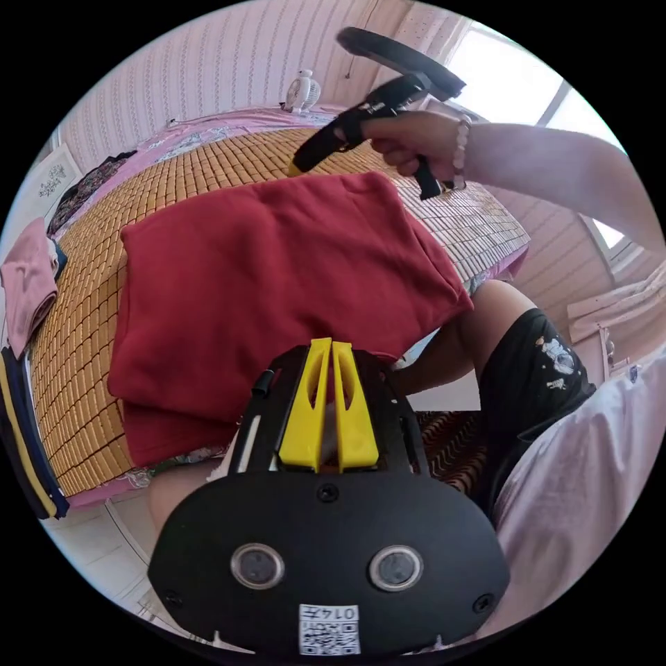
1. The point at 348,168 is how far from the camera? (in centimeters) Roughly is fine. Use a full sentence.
The camera sees the point at 348,168 at a depth of 50 centimeters.
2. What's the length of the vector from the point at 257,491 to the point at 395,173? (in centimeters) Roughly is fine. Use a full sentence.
The point at 257,491 and the point at 395,173 are 87 centimeters apart.
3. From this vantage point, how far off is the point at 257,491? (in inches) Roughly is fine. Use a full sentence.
The depth of the point at 257,491 is 2 inches.
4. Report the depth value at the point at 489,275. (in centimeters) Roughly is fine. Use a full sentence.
The distance between the lens and the point at 489,275 is 50 centimeters.
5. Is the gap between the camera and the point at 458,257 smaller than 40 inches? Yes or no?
yes
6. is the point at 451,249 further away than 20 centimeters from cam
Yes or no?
yes
